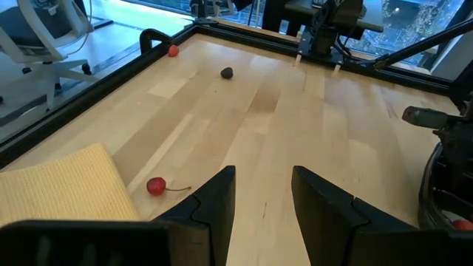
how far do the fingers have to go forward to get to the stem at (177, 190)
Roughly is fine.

16 centimeters from the fingertips.

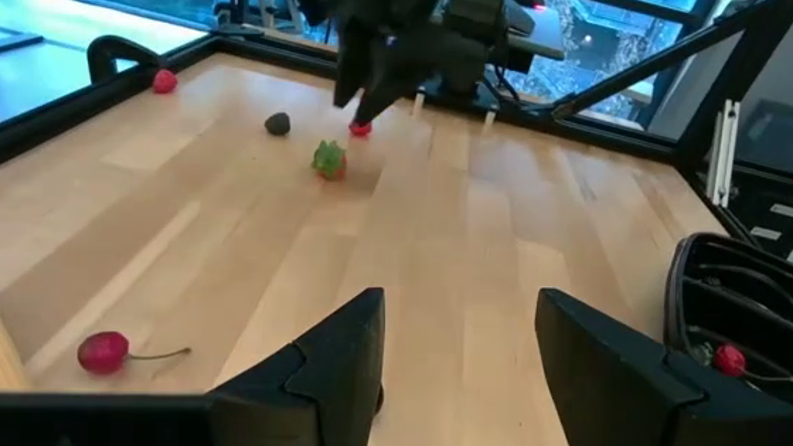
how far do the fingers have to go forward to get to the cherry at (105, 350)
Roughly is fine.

10 centimeters from the fingertips.

